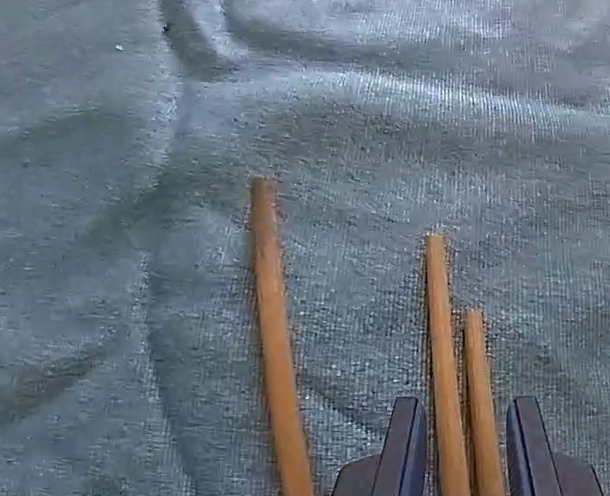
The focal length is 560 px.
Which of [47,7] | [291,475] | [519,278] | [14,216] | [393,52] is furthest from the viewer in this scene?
[47,7]

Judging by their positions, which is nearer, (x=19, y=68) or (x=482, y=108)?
(x=482, y=108)

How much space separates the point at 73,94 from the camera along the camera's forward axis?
19.3 cm

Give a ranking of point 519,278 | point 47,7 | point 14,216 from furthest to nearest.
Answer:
point 47,7 → point 14,216 → point 519,278

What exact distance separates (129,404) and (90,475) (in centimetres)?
2.3

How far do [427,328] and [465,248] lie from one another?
2.8 cm

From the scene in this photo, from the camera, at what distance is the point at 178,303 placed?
6.07 inches

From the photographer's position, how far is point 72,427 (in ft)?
0.46

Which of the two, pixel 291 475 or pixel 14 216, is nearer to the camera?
pixel 291 475

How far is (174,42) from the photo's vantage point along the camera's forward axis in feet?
0.66

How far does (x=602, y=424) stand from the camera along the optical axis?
130 mm

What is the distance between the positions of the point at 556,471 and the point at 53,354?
13.5cm

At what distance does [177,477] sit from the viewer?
0.437ft

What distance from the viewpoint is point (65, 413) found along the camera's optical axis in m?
0.14

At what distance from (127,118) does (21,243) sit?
0.181 ft

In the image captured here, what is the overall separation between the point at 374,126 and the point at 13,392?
14.0 centimetres

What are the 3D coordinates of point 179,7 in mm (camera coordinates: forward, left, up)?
(211, 57, 96)

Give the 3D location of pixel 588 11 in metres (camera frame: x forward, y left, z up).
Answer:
(0.204, -0.117, 0.106)

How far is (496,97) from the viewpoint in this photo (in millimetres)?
182

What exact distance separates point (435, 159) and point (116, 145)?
10.7cm

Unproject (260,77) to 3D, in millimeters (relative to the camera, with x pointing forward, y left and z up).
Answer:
(191, 18, 59)

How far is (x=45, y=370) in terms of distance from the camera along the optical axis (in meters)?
0.15

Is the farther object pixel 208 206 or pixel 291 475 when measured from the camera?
pixel 208 206
